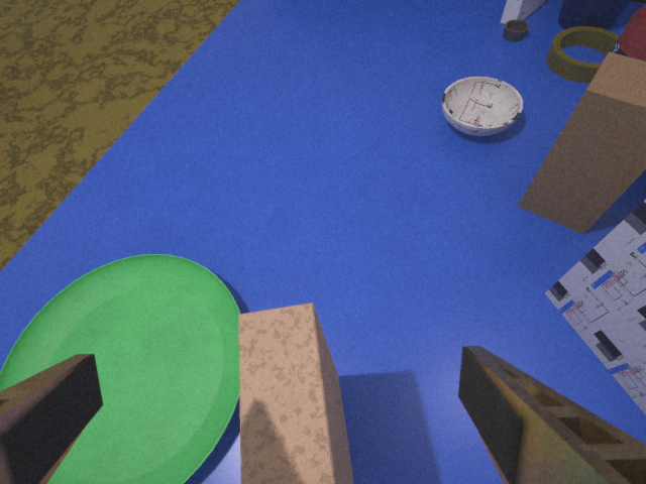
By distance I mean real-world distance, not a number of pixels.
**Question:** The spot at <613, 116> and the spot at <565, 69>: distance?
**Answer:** 28 cm.

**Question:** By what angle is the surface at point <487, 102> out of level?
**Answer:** 38°.

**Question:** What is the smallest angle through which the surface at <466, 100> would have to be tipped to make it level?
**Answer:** 40°.

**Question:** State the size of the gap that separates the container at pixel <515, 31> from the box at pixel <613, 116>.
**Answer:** 27 cm.

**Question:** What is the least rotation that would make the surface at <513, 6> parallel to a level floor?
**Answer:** 90°.

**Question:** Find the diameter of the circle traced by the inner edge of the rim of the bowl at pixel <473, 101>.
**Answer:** 9 cm.

